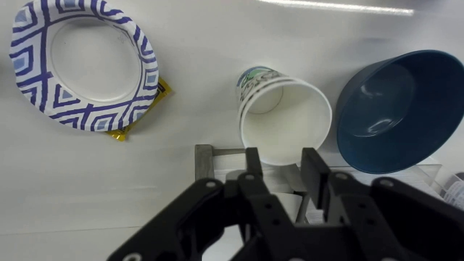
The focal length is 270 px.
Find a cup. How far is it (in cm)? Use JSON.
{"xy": [284, 106], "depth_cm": 33.7}
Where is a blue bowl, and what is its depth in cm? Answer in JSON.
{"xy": [400, 111], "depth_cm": 40.9}
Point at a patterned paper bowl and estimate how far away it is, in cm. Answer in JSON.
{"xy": [82, 54], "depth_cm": 31.3}
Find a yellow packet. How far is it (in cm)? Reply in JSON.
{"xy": [118, 133], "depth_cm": 36.2}
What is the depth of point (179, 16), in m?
0.31
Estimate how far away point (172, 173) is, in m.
0.42
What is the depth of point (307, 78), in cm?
36.6
